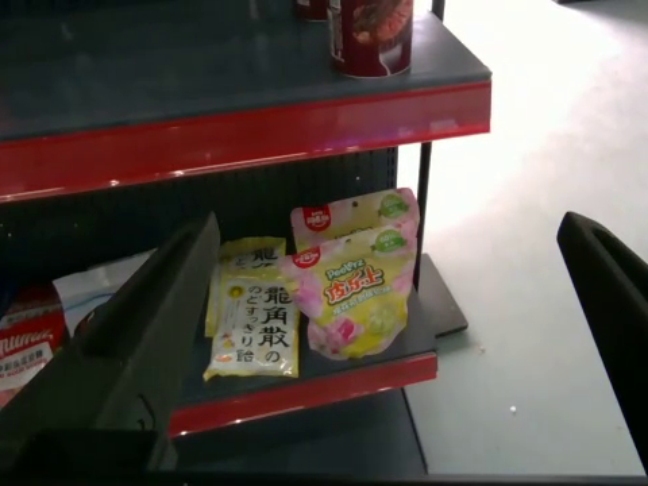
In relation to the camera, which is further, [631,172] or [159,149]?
[631,172]

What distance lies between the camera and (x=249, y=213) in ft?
2.668

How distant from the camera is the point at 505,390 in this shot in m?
1.166

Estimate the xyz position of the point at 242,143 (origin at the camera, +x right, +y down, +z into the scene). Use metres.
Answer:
(-0.059, -0.073, 0.332)

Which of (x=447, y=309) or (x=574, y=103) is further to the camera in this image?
(x=574, y=103)

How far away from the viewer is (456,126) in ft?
1.145

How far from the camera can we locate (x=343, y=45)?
0.334 metres

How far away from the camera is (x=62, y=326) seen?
680 millimetres

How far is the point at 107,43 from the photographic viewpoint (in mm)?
447

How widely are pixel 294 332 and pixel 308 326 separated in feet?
0.161

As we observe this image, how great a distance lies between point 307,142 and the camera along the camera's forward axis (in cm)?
33.9

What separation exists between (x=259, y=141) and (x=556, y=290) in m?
1.329

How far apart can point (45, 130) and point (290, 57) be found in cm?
19.4

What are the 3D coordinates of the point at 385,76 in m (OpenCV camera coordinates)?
(0.049, -0.131, 0.346)

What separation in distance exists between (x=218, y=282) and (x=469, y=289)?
91.5 centimetres

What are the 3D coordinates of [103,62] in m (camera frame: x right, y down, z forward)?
(-0.195, -0.161, 0.409)

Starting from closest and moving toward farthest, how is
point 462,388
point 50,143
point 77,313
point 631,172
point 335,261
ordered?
1. point 50,143
2. point 335,261
3. point 77,313
4. point 462,388
5. point 631,172

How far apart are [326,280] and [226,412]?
0.825ft

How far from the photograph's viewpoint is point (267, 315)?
695 millimetres

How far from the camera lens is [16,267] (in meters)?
0.799

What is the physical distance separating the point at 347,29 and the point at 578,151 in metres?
1.860

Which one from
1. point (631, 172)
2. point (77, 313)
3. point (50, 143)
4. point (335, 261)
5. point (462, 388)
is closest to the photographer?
point (50, 143)

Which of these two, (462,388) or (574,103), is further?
(574,103)
